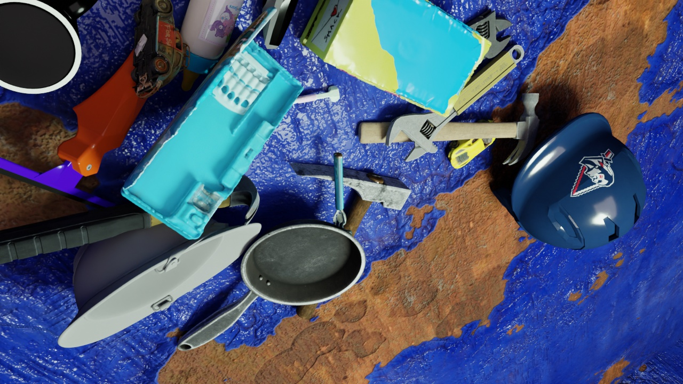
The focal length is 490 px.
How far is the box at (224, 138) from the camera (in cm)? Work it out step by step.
Endpoints: (274, 10), (132, 203)
True size ≈ 24.9 cm
Apparent size = sqrt((274 - 132)^2 + (203 - 10)^2) = 240 px
Depth = focal length * true size / apparent size = 490 * 24.9 / 240 = 50.8 cm
